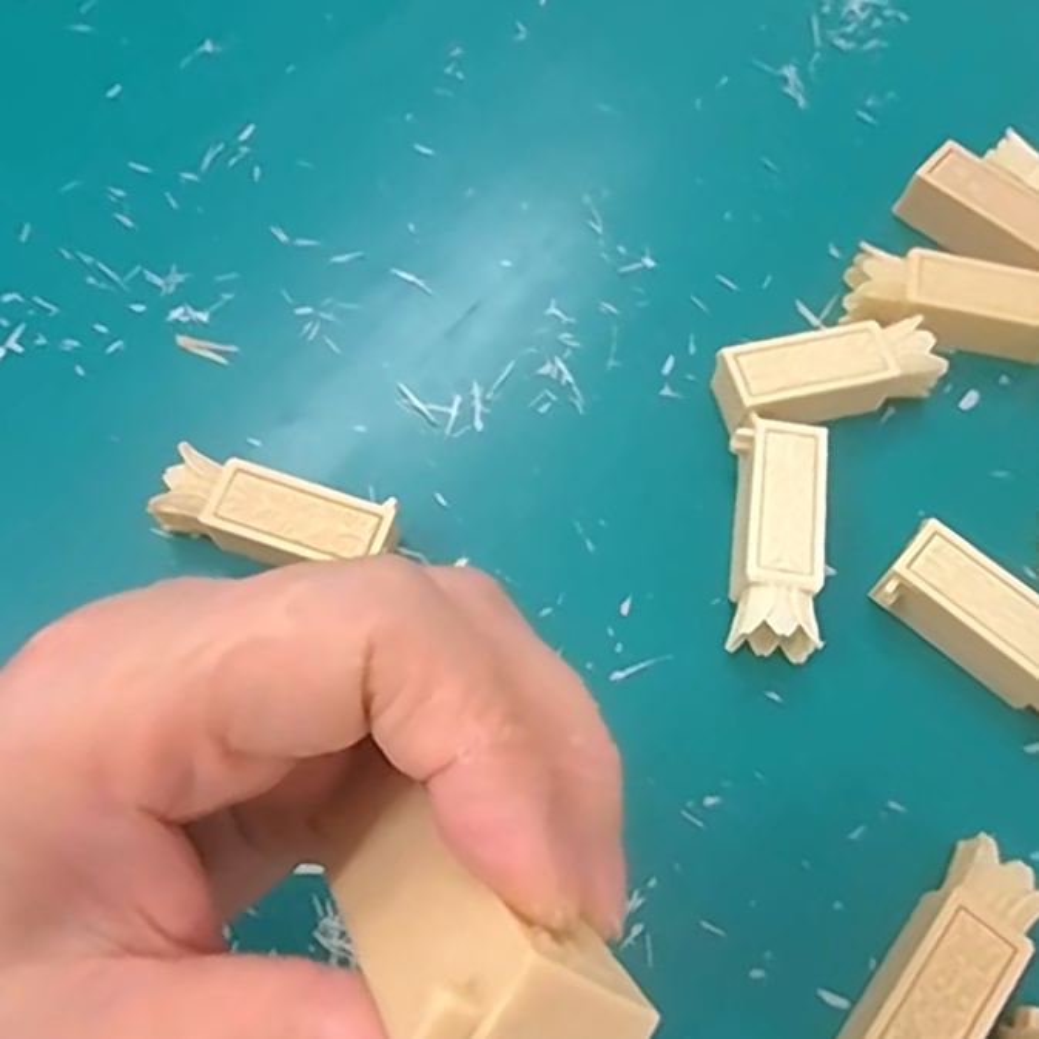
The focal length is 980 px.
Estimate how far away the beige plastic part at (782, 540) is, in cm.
26.3
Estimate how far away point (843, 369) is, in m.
0.27
